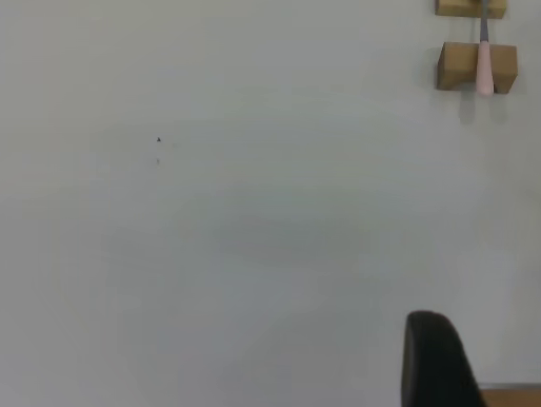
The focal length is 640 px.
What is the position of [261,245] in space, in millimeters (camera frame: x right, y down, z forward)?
(-7, 34, 518)

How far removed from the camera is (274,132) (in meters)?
0.563

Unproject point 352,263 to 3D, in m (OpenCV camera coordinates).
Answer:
(0.065, 0.047, 0.507)

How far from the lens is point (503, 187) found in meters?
0.528

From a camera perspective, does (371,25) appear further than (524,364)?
Yes

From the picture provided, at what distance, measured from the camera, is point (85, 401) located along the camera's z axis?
1.552 feet

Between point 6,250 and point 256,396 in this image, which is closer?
point 256,396

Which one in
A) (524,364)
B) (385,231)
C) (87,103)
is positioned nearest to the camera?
(524,364)

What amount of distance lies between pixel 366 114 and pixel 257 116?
0.097 metres

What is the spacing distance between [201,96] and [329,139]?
0.403 ft

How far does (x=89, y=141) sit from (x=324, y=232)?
219mm

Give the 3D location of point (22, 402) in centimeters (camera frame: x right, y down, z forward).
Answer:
(-17.8, 14.3, 47.5)

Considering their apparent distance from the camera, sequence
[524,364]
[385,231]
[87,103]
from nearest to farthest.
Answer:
[524,364]
[385,231]
[87,103]

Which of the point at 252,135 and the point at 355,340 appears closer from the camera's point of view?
the point at 355,340

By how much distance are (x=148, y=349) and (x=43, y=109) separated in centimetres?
24.2

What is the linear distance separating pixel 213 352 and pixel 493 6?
1.316 feet

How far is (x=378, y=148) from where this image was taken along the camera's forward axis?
550mm

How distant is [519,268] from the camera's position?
1.633ft

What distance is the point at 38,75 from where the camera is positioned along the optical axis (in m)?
0.600

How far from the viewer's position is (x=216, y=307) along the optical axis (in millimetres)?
497

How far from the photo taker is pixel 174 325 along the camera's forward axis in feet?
1.618

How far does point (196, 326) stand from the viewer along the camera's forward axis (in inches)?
19.36

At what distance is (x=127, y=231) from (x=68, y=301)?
69 millimetres
